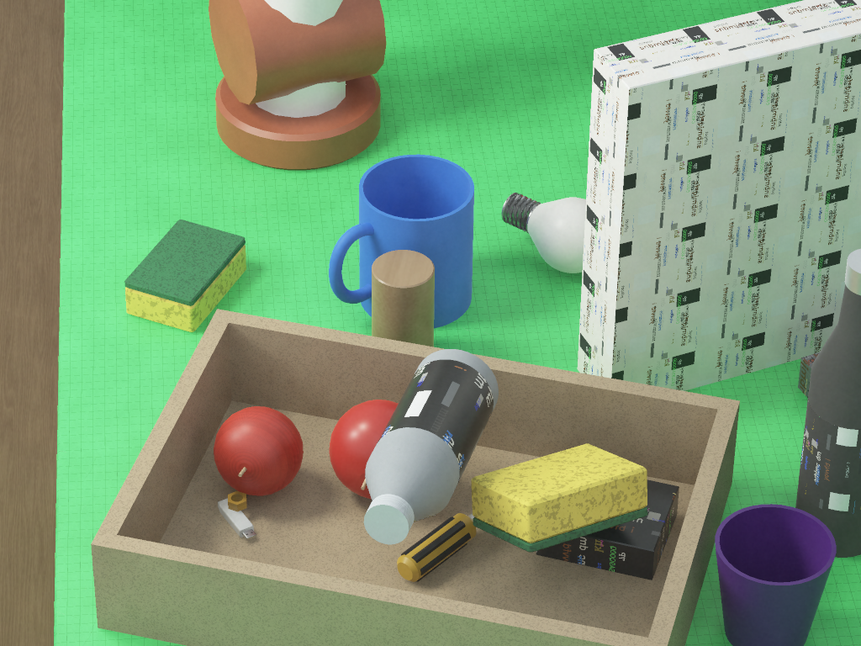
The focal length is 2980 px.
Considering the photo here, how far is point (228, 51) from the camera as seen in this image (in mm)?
2389

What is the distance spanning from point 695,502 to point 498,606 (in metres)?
0.15

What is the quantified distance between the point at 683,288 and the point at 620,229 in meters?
0.09

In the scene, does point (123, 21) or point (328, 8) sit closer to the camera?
point (328, 8)

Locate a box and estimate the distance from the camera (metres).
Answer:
(721,195), 2.083 metres

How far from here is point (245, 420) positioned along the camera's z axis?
2.05m

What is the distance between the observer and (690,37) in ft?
6.70

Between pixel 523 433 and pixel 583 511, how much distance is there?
157 millimetres

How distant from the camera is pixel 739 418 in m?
2.16

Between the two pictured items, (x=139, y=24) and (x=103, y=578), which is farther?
(x=139, y=24)

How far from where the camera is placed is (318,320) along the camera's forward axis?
2.25 metres

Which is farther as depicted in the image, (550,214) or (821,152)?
(550,214)

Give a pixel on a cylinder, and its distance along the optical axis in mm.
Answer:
(404, 297), 2147 mm

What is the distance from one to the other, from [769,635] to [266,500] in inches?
14.58

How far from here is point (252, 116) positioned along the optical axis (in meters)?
2.40

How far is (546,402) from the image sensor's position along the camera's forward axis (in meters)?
2.09

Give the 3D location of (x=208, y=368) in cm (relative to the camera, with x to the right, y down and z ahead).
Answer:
(-15.6, 3.2, 208.9)

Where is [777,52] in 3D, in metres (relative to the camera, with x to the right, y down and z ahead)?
(0.236, -0.184, 2.028)

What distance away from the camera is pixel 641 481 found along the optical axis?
1989 mm
